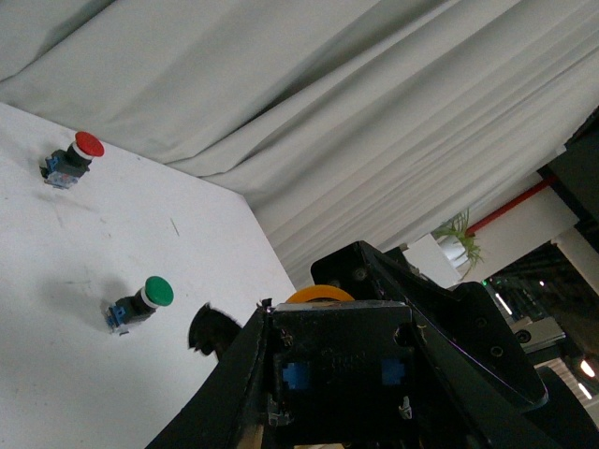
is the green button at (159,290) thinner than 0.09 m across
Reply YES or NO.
YES
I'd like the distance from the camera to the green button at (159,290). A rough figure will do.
~0.41 m
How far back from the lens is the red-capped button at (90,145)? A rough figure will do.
~0.46 m
